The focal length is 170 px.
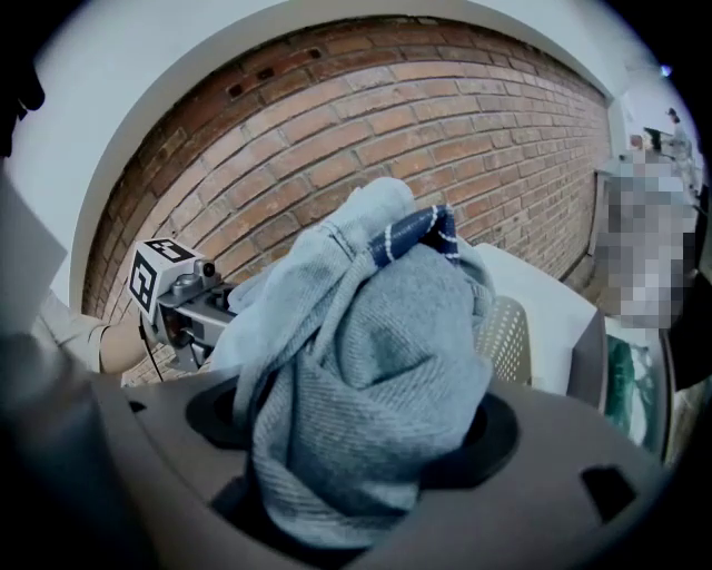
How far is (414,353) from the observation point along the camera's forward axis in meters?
0.070

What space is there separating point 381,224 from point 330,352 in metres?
0.079

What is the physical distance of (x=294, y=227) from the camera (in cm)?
37.4

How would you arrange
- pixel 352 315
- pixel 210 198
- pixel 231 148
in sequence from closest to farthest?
pixel 352 315, pixel 231 148, pixel 210 198

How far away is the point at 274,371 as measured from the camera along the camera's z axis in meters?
0.078

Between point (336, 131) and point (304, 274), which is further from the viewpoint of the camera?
point (336, 131)

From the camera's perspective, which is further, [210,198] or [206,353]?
[210,198]

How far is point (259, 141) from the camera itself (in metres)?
0.270

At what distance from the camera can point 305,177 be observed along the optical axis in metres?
0.325

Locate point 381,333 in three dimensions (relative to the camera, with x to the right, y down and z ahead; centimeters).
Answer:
(1.5, 2.4, 7.8)

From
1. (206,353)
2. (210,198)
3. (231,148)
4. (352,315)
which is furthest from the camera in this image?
(210,198)

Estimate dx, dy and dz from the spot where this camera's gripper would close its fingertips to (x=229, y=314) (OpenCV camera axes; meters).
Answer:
(-0.113, -0.023, 0.039)

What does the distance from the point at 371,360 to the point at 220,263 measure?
0.473 meters

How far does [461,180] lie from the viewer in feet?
1.201

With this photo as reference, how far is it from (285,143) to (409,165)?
0.286m

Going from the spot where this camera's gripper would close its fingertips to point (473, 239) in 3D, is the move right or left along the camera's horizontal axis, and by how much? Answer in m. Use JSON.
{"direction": "right", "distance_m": 0.400}

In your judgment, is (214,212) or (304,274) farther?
(214,212)

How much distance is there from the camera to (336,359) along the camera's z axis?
0.083 metres

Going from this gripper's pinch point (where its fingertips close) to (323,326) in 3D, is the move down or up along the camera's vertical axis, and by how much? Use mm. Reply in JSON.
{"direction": "up", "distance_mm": 31}

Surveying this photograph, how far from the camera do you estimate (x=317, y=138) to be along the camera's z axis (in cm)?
28.8

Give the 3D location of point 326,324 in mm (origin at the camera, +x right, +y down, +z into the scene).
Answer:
(-12, 21, 85)

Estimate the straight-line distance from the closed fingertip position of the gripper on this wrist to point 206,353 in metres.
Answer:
0.166

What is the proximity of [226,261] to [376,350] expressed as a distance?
0.462 meters

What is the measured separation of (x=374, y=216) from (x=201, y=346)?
0.222m

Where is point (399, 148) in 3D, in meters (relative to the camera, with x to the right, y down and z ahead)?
(0.114, -0.312, 0.317)

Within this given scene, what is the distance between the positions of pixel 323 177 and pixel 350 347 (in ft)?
1.214

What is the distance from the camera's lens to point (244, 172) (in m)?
0.294
